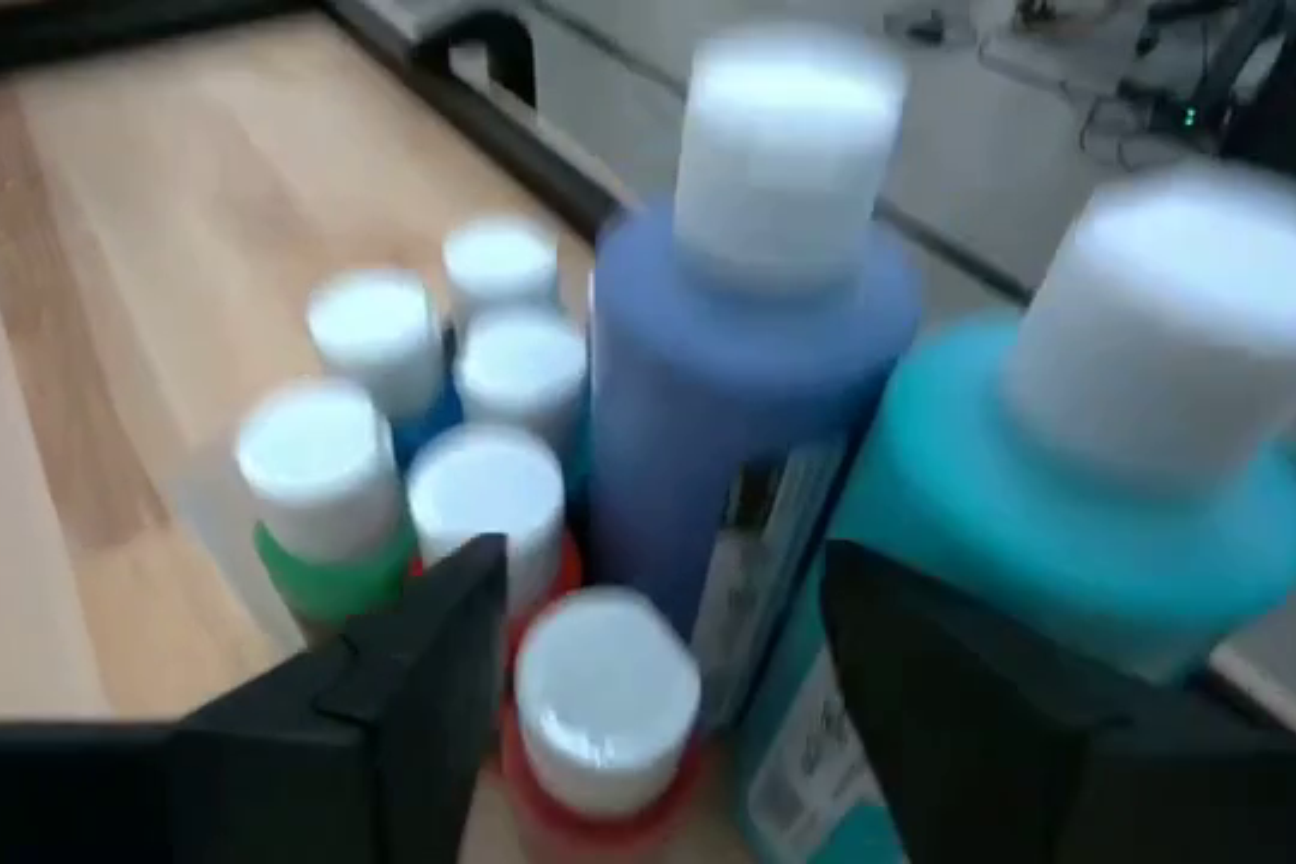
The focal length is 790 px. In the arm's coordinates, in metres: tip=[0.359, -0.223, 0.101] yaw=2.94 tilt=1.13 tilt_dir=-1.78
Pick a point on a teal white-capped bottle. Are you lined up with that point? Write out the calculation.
Teal white-capped bottle: pixel (1078, 481)
Spot straight below the gripper: (661, 645)
Error right in the image: about 0.041 m
Error up in the image: about -0.007 m (measured parallel to the ground, though from here the point appears above the landing spot)
Image right, in the arm's axes = (cos(yaw), sin(yaw)) = (cos(2.94), sin(2.94)) = (-0.980, 0.200)
Image up, in the arm's axes = (-sin(yaw), cos(yaw)) = (-0.200, -0.980)
Move = error right * image right + error up * image up = 0.041 * (-0.980, 0.200) + (-0.007) * (-0.200, -0.980) = (-0.039, 0.015) m
New position = tip + move = (0.359, -0.223) + (-0.039, 0.015) = (0.320, -0.208) m
Distance to move = sqrt((-0.039)^2 + 0.015^2) = 0.042 m
Lined up (within 0.02 m)? 0.042 >= 0.02, so no
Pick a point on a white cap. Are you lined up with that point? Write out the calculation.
White cap: pixel (608, 682)
Spot straight below the gripper: (661, 645)
Error right in the image: about -0.009 m
Error up in the image: about -0.006 m
Image right, in the arm's axes = (cos(yaw), sin(yaw)) = (cos(2.94), sin(2.94)) = (-0.980, 0.200)
Image up, in the arm's axes = (-sin(yaw), cos(yaw)) = (-0.200, -0.980)
Move = error right * image right + error up * image up = -0.009 * (-0.980, 0.200) + (-0.006) * (-0.200, -0.980) = (0.010, 0.004) m
New position = tip + move = (0.359, -0.223) + (0.010, 0.004) = (0.369, -0.219) m
Distance to move = sqrt(0.010^2 + 0.004^2) = 0.011 m
Lined up (within 0.02 m)? 0.011 < 0.02, so yes
